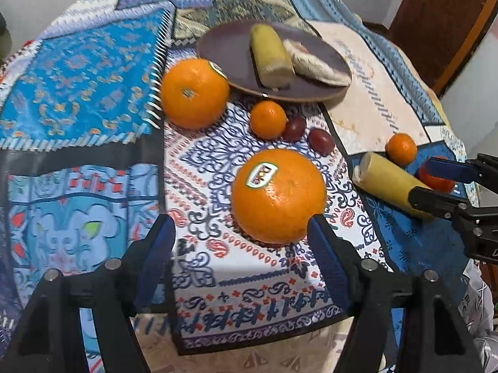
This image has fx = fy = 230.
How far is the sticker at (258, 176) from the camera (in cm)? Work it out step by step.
Physical size: about 1.9 cm
Edge pixels: (251, 187), (269, 163)
Size in pixels = sqrt((269 - 251)^2 + (187 - 163)^2) = 30 px
Depth = focal length * physical size / size in pixels = 230 * 1.9 / 30 = 14.6 cm
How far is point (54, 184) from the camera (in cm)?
16.3
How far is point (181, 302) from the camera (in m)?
0.127
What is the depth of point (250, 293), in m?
0.135
